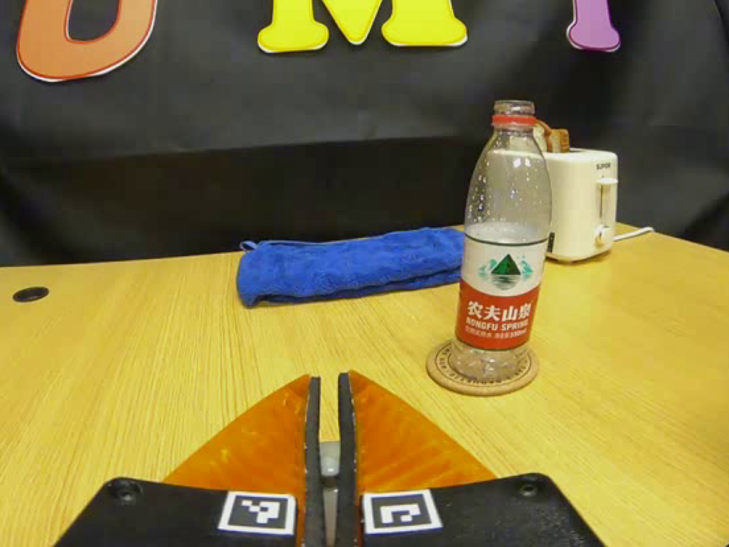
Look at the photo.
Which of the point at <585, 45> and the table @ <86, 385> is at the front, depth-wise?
table @ <86, 385>
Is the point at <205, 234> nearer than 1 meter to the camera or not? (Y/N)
Y
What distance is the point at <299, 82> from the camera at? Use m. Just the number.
0.552
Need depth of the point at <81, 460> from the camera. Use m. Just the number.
0.196
